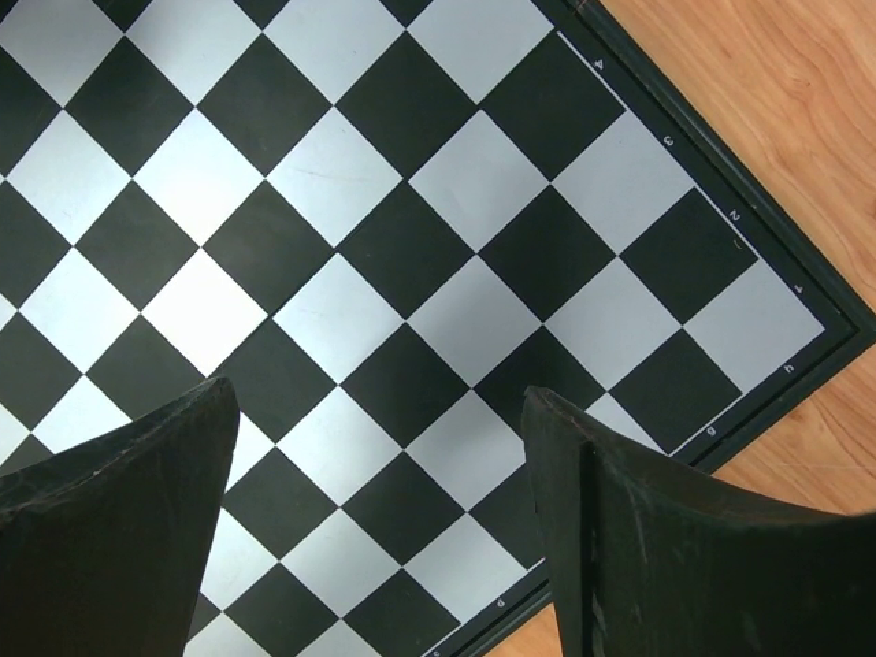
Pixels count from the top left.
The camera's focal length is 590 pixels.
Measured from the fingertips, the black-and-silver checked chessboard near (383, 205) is 8.7 cm away.
